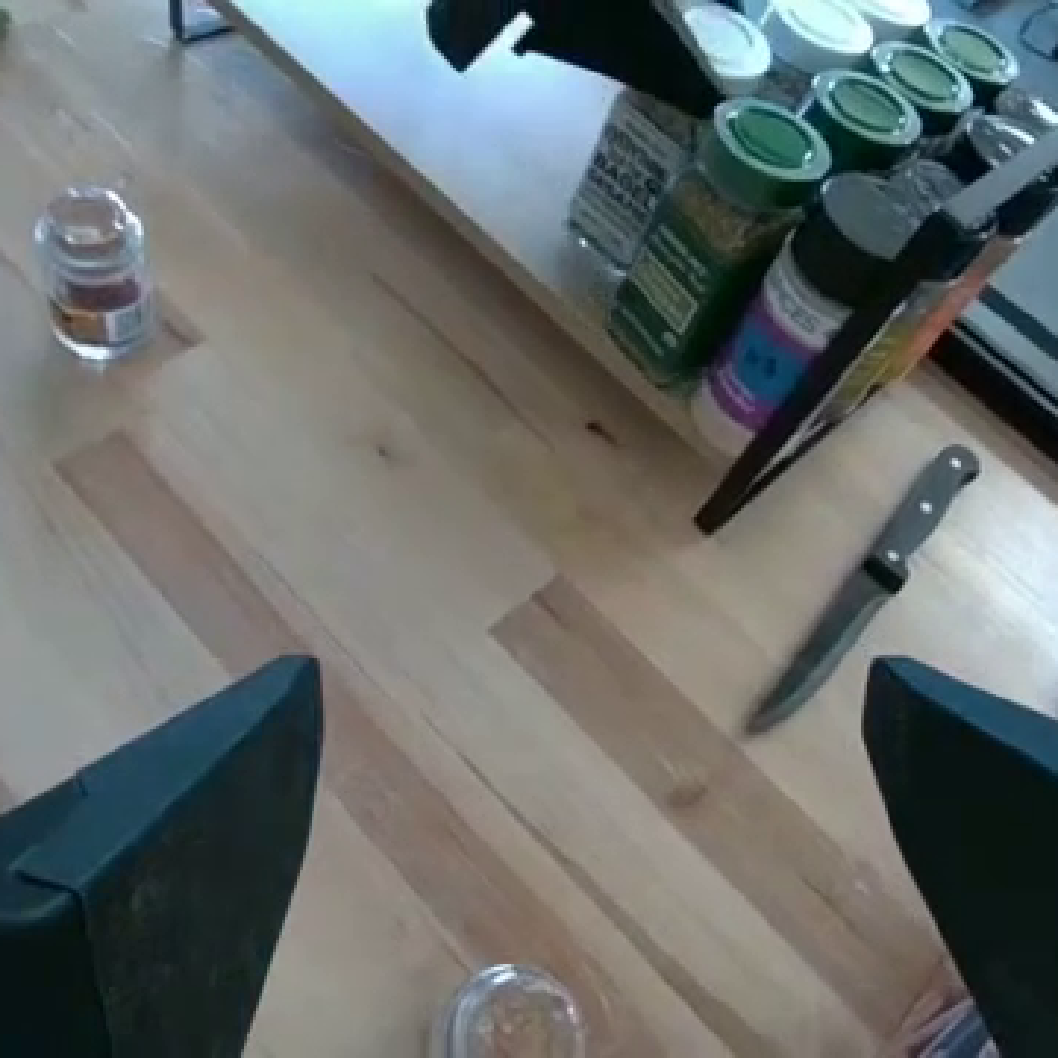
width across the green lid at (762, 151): 4 cm
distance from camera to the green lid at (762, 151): 33 cm
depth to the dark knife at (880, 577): 43 cm
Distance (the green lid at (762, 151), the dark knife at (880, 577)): 20 cm
